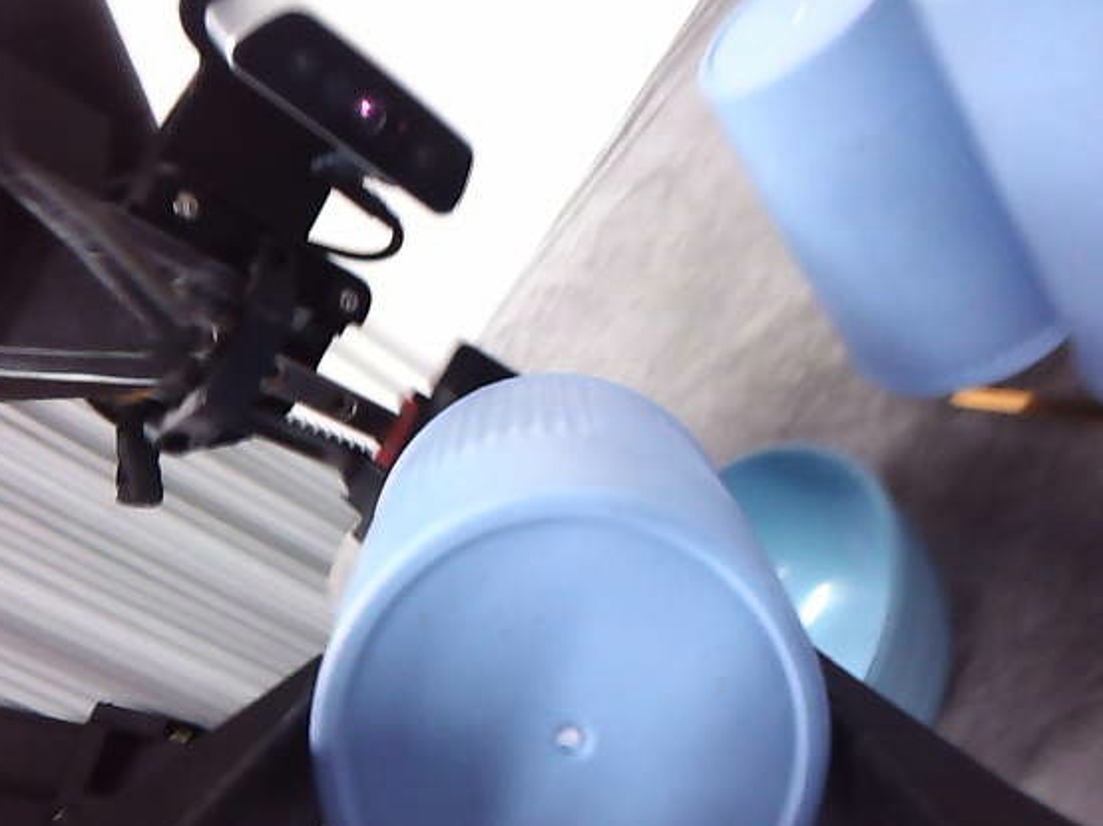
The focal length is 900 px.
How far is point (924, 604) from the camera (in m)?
0.228
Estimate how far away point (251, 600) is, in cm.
142.8
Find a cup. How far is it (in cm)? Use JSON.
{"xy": [570, 717], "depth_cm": 9.7}
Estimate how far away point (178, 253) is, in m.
0.215
